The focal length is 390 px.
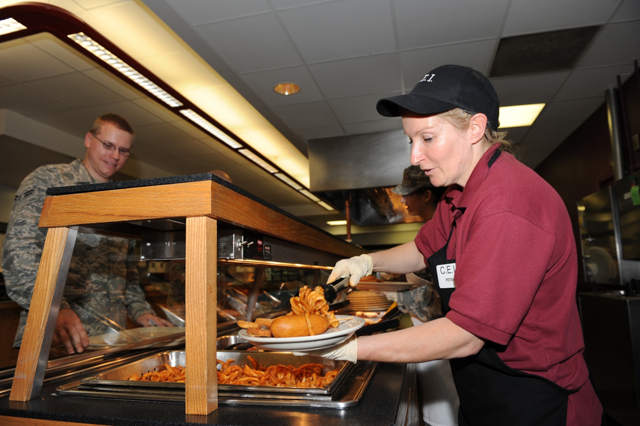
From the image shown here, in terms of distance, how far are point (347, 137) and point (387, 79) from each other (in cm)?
144

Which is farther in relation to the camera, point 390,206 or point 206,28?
point 390,206

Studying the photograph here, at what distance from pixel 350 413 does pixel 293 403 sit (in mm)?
153

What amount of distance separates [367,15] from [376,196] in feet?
8.88

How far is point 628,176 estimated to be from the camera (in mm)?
3666

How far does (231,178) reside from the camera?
7570 millimetres

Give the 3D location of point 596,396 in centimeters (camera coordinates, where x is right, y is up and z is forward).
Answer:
(86, -57, 121)

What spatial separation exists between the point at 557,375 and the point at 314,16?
2731 mm

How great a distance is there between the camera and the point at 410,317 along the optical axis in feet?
11.3

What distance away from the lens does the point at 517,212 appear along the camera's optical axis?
0.94 meters

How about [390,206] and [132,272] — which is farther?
[390,206]

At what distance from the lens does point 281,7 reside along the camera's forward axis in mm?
2793

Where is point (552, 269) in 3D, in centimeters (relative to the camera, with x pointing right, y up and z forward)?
(63, -15, 105)

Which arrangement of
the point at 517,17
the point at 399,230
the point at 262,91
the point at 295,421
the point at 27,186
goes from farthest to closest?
the point at 399,230, the point at 262,91, the point at 517,17, the point at 27,186, the point at 295,421

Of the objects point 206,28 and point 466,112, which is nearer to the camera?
point 466,112

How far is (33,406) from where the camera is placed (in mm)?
1023

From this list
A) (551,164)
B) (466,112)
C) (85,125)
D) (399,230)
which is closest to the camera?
(466,112)

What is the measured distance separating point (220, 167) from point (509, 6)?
5714 mm

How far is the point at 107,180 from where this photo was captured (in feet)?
9.30

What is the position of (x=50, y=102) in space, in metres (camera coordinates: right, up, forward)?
(-3.21, 1.31, 4.62)

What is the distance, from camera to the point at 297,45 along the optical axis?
3.25 m

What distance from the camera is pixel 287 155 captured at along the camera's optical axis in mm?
6707

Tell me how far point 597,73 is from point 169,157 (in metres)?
6.10
